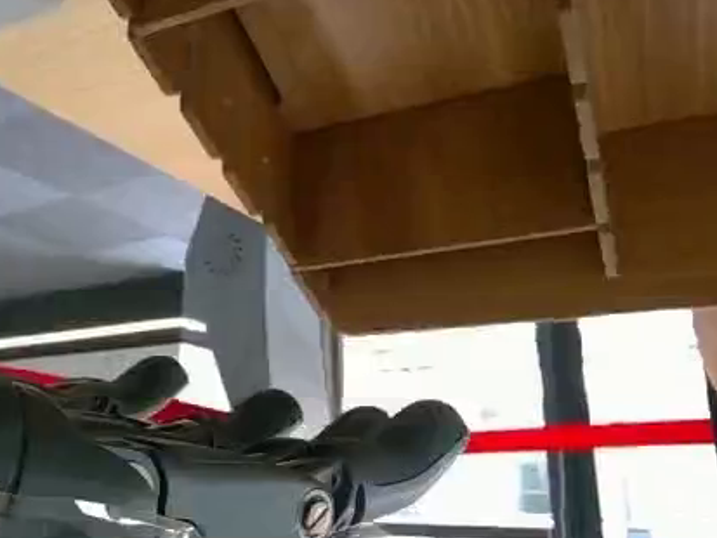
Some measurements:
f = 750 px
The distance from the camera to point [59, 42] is 0.32 metres.
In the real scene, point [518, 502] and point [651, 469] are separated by 0.61 metres, point to point.
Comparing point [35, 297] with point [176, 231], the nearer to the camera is point [176, 231].
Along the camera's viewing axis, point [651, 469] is 3.38 metres out.
